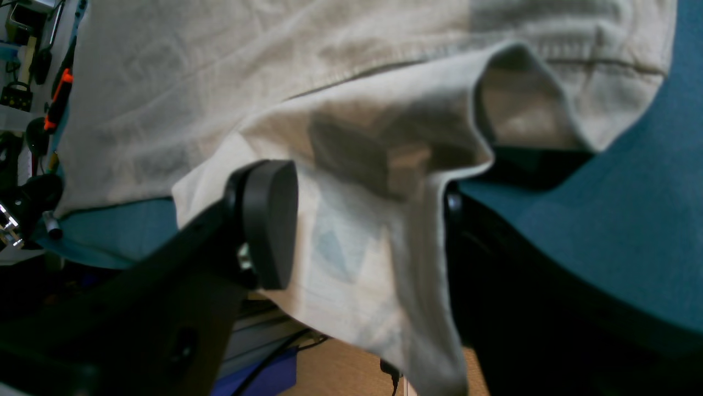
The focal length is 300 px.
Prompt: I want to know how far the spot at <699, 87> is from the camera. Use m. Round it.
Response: 0.07

